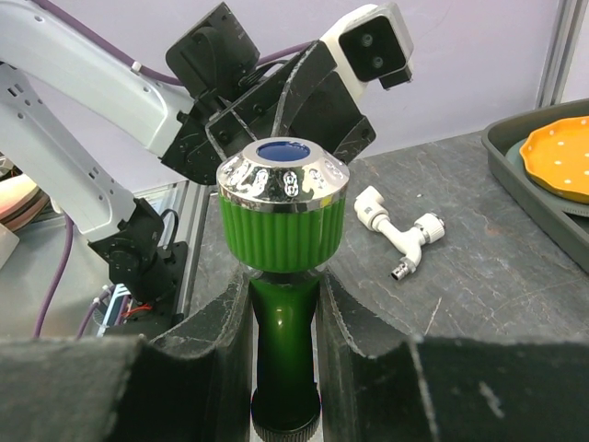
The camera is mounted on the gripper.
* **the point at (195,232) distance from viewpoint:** 64 cm
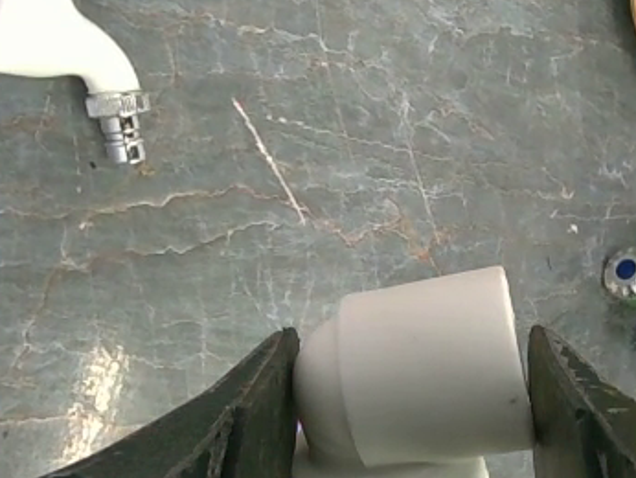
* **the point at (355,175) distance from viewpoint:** 37 cm
